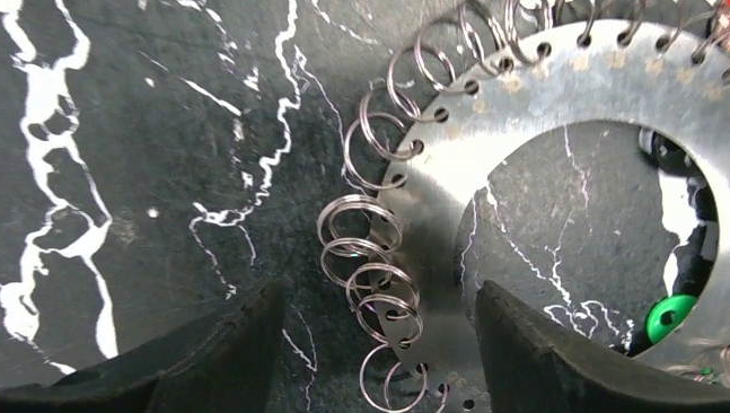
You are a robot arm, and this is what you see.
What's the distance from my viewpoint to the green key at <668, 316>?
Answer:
Around 16 centimeters.
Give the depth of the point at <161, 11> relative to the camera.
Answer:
I'd estimate 14 centimeters.
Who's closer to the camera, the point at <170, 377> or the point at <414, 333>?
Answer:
Closer: the point at <170, 377>
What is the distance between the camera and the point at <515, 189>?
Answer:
15 centimeters or so.
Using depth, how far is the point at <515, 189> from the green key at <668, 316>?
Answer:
Roughly 7 centimeters.
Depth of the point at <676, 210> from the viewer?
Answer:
That's 16 centimeters.
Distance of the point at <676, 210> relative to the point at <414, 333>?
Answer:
Best guess: 10 centimeters.
